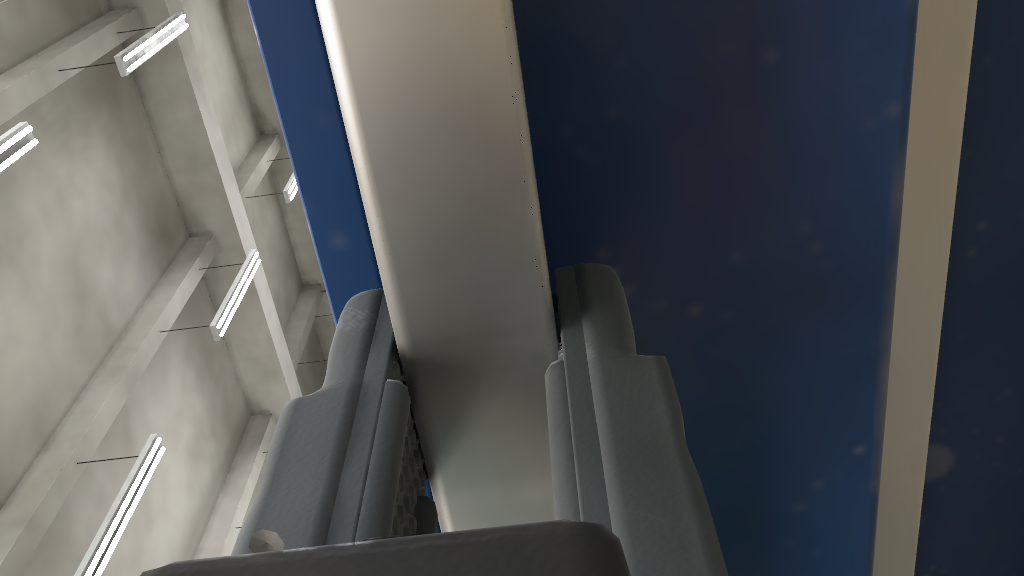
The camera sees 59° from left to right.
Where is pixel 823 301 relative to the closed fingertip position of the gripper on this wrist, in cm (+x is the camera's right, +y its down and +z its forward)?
(6.2, -0.7, 1.1)

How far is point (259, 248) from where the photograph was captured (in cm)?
992.3

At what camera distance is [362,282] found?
256 mm

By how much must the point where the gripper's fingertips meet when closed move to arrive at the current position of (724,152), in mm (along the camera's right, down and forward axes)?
(40, -33, -3)

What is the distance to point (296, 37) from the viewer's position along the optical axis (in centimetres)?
22.2

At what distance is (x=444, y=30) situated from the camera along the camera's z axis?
0.111m

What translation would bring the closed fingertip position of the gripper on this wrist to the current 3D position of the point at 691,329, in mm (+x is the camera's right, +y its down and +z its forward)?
(38, -2, 14)

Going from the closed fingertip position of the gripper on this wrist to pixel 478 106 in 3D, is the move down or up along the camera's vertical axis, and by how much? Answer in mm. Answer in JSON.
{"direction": "up", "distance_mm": 33}

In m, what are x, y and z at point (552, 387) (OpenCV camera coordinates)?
(0.005, 0.013, 0.122)

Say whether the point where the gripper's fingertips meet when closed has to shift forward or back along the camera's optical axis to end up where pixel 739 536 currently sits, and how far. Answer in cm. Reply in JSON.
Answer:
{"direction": "forward", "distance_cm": 4.0}

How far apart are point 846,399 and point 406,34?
11.8 cm

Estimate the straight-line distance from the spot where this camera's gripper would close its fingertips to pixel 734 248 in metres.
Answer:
0.047

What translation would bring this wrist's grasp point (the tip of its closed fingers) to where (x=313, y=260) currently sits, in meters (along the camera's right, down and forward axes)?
(-2.459, -0.351, 11.076)

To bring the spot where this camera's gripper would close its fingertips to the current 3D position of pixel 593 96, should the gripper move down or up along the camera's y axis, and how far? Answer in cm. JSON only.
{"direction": "up", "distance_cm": 4.2}

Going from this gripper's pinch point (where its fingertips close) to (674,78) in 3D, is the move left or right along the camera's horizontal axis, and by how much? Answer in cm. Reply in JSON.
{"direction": "right", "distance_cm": 3.0}

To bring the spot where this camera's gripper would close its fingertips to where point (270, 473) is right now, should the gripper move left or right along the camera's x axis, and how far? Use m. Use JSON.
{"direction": "left", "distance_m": 0.026}

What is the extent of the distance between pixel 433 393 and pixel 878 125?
8.7 centimetres

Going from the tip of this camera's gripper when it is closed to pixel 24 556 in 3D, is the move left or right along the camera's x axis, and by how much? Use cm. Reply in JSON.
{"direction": "left", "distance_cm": 262.3}

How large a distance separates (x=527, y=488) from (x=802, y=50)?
0.274ft

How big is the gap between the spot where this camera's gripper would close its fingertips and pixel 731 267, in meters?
0.046
